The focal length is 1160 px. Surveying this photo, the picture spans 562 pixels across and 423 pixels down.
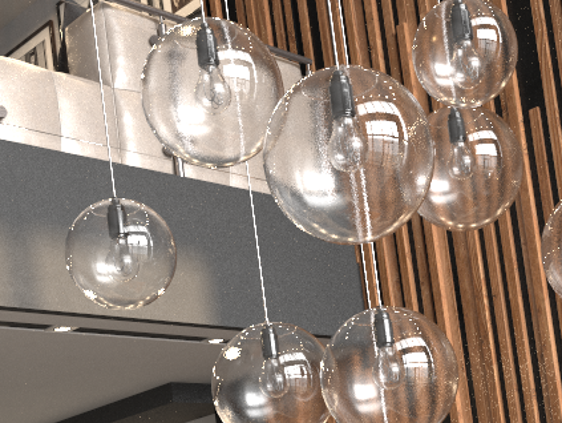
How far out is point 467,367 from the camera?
16.0 ft

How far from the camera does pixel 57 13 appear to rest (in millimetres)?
4807

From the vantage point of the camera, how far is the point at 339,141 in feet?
5.09

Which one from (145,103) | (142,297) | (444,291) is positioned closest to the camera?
(145,103)

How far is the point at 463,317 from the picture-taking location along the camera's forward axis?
494 centimetres

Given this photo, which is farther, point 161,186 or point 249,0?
point 249,0

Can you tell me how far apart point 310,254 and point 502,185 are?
3.00 m

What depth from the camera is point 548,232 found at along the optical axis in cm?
204

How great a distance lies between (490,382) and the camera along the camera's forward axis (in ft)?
15.6

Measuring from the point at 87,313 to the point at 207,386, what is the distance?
166 centimetres

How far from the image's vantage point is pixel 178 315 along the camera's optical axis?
461 cm

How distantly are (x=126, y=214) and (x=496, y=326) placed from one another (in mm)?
3053

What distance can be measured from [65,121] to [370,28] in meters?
1.56

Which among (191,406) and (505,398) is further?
(191,406)

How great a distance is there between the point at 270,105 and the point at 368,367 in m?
0.43

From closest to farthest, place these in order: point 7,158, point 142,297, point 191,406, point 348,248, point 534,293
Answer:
point 142,297 < point 7,158 < point 534,293 < point 348,248 < point 191,406

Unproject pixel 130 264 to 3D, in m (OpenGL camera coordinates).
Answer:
(-0.25, -0.09, -1.97)

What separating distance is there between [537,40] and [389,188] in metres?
3.45

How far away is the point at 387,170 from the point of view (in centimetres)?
156

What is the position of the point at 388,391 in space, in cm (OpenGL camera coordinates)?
(17, -28, -187)

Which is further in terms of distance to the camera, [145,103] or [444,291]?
[444,291]

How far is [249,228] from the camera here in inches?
198

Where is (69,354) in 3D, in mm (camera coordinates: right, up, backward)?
(-875, -587, -4915)
